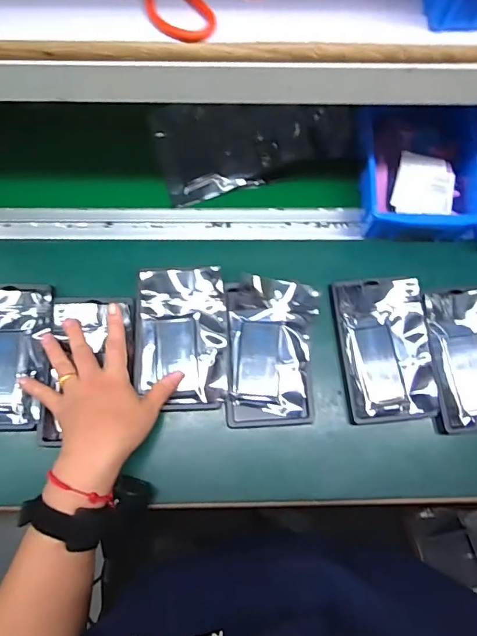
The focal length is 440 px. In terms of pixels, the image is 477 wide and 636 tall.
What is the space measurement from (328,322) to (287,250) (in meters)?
0.10

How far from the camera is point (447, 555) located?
738 mm

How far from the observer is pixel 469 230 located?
20.93 inches

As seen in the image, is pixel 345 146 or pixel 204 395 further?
pixel 345 146

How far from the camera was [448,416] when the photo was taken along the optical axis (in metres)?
0.47

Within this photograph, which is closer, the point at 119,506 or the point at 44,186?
the point at 119,506

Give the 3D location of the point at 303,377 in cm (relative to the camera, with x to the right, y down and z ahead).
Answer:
(7.0, 6.4, 47.2)

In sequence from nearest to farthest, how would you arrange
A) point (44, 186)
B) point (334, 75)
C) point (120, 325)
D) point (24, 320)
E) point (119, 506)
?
point (119, 506), point (120, 325), point (24, 320), point (334, 75), point (44, 186)

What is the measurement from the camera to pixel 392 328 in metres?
0.49

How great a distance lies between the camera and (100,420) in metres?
0.39

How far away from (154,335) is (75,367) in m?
0.09

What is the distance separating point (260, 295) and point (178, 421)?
166 millimetres

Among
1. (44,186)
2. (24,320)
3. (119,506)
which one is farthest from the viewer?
(44,186)

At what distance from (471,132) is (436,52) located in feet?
0.70

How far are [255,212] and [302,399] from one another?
0.24 m

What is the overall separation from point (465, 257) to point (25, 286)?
0.52 meters

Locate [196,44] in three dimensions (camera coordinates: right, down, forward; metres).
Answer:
(-0.031, -0.203, 0.324)

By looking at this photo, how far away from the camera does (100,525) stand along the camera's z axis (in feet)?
1.25

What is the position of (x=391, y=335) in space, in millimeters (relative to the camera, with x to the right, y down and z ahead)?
(172, 19, 492)

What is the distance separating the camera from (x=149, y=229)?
0.54m

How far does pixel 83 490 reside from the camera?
368 mm

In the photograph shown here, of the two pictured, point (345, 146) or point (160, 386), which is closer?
point (160, 386)

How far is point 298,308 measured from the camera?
0.49m
